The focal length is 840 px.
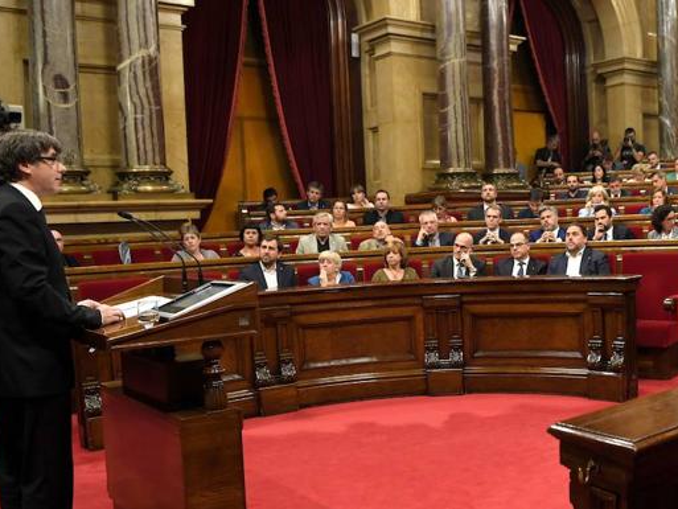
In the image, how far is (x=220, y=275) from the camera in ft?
19.7

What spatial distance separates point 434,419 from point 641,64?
12.0 metres

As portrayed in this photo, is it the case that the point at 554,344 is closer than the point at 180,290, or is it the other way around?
the point at 180,290

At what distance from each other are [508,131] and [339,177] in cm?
246

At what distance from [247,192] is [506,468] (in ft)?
28.1

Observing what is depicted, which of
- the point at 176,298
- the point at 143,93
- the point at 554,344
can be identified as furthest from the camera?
the point at 143,93

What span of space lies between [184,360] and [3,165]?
2.67 ft

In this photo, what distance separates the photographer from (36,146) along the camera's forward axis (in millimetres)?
2473

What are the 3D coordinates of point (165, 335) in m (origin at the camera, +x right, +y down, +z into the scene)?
(-0.50, 0.23, 2.42)

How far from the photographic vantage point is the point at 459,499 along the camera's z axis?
327 cm

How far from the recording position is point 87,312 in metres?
2.44

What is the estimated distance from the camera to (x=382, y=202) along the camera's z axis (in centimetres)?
882

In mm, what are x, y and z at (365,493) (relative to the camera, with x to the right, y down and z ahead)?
(107, 965, 3375)

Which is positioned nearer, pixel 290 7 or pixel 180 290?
pixel 180 290

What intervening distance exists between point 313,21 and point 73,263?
6312mm

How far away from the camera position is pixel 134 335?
7.64 ft

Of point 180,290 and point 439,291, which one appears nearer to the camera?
point 180,290

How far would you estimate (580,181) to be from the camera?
1237 cm

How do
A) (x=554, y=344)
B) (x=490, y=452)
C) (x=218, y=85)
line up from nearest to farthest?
(x=490, y=452), (x=554, y=344), (x=218, y=85)

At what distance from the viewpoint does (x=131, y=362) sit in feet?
9.77

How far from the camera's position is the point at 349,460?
152 inches

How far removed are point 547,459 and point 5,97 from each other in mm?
6723

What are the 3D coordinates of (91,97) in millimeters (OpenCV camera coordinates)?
(-2563, -1632, 8757)
